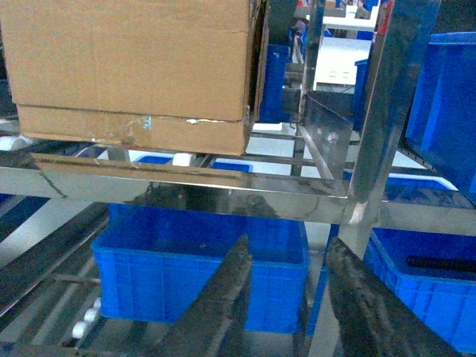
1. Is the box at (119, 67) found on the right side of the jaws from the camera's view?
no
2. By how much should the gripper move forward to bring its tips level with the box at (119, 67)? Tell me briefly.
Roughly 0.319 metres ahead of the tips.
